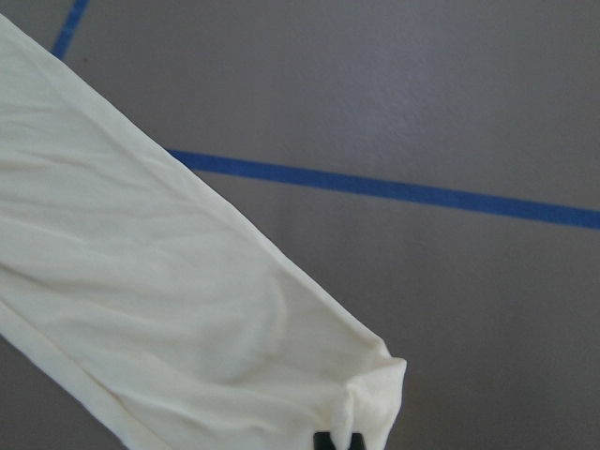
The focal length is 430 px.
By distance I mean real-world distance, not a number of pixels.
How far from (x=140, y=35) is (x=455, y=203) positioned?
0.23m

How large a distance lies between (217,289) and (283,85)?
13.3 cm

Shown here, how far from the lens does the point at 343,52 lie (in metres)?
0.28

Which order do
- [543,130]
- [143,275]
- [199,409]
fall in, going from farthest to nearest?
[543,130]
[143,275]
[199,409]

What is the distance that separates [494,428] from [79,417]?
7.83 inches

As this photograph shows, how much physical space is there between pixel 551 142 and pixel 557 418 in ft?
0.47

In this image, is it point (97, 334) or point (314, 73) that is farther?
point (314, 73)

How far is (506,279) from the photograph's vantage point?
221mm

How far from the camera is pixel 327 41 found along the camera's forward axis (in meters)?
0.28

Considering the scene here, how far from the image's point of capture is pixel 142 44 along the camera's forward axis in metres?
0.29

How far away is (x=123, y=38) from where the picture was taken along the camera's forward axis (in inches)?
11.53

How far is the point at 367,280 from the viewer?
22.6 cm

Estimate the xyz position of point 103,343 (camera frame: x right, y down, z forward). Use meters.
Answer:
(-0.099, 0.060, 0.216)

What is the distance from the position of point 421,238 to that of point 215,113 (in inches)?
5.67

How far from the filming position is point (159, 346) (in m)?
0.21

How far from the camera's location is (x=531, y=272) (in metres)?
0.22

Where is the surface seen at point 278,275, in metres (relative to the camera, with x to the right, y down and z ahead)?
(-0.011, 0.026, 0.221)

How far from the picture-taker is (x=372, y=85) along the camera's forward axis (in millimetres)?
265

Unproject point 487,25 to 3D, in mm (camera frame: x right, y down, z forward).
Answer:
(117, -125, 273)

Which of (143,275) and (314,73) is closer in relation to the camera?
(143,275)

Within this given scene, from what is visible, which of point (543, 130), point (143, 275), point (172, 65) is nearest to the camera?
point (143, 275)

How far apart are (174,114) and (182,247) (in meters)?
0.09

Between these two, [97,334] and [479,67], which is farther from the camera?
[479,67]
